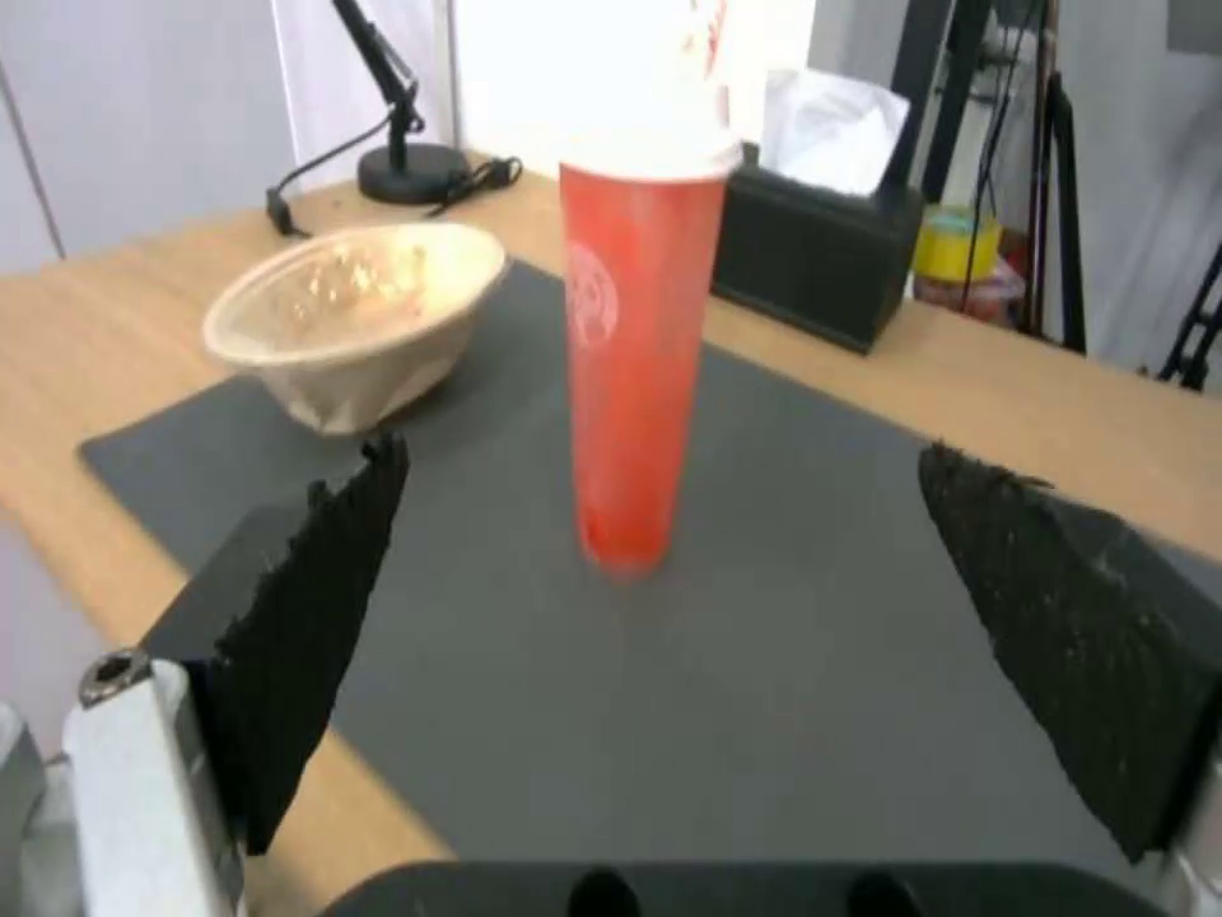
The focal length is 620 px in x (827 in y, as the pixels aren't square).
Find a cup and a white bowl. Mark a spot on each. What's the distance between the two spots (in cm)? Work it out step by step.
Cup: at (642, 220), depth ≈ 25.2 cm
White bowl: at (354, 320), depth ≈ 47.0 cm
Difference in the image plane ≈ 20.9 cm
Depth difference = 47.0 − 25.2 = 21.8 cm
Straight-line distance = √(difference in the image plane² + depth difference²) = √(20.9² + 21.8²) = 30.2 cm
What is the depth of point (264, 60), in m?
1.110
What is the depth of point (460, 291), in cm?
47.8
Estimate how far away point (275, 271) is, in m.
0.429
